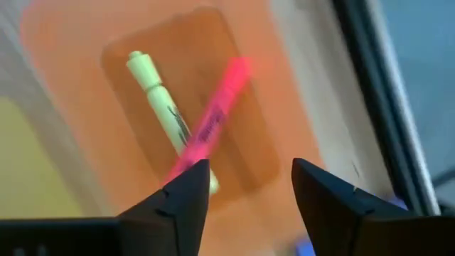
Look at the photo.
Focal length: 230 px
| TCP lateral offset to the pink highlighter at x=204, y=138 | Left 3.1 cm |
| lateral gap from the gripper to the green marker at x=139, y=64 | Left 7.6 cm |
| the pink highlighter at x=204, y=138 approach depth from fingertips | 6.9 cm |
| the green marker at x=139, y=64 forward distance from tips along the approach axis | 7.6 cm |
